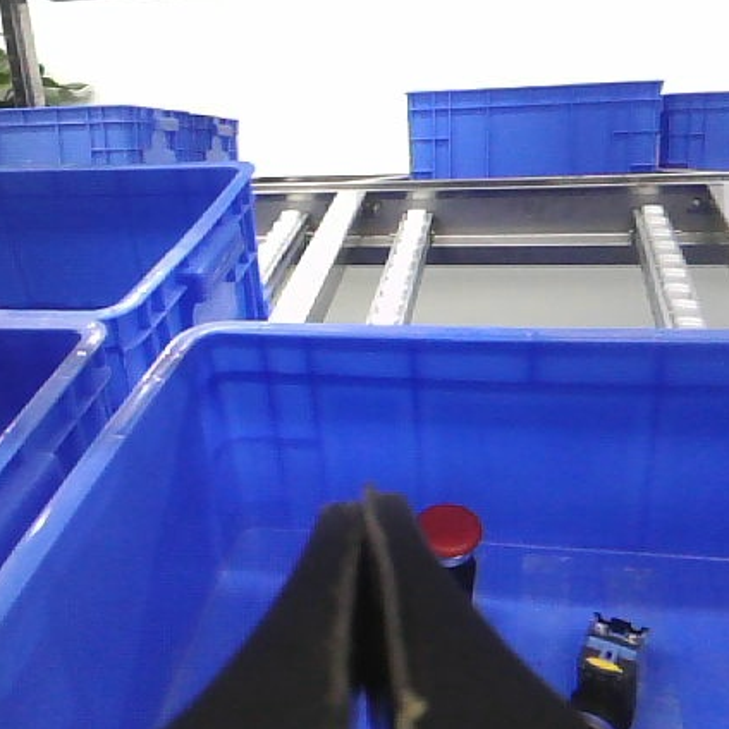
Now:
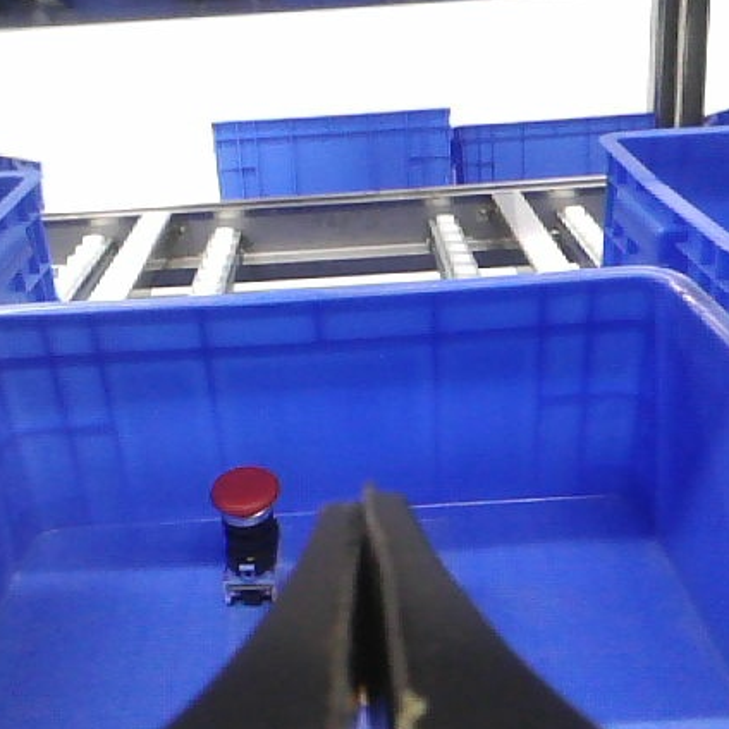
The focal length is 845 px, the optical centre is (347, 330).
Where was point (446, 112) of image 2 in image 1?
[657, 85]
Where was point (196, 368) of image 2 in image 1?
[404, 397]
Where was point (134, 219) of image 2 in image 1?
[330, 196]
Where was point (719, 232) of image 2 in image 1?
out of view
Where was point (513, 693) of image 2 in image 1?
on the gripper
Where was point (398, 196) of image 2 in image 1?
[601, 183]
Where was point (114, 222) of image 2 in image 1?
[310, 198]
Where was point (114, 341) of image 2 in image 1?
[327, 364]
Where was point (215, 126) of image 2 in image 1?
[410, 95]
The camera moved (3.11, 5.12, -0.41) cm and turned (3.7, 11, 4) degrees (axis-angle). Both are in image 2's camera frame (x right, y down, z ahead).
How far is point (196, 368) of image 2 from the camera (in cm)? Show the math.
Match in image 1: (404, 397)
Lens distortion: small
Corrected for the turn = (404, 397) rotated by (-3.7, -11, -4) degrees = (248, 454)
Disparity in y = 454 - 368 = 86 px
Pixels from centre = 454 - 330 = 124 px
Depth = (focal length * move down - pixels from centre * move ahead) / disparity = (845 * 5.12 - 124 * (-0.41)) / 86 = (4326.4 - (-50.84)) / 86 = 4377.24 / 86 = 50.9 cm
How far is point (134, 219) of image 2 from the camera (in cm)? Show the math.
Match in image 1: (330, 196)
Lens distortion: small
Corrected for the turn = (330, 196) rotated by (-3.7, -11, -4) degrees = (158, 256)
Disparity in y = 256 - 219 = 37 px
Pixels from centre = 256 - 330 = -74 px
Depth = (focal length * move down - pixels from centre * move ahead) / disparity = (845 * 5.12 - (-74) * (-0.41)) / 37 = (4326.4 - 30.34) / 37 = 4296.06 / 37 = 116.1 cm
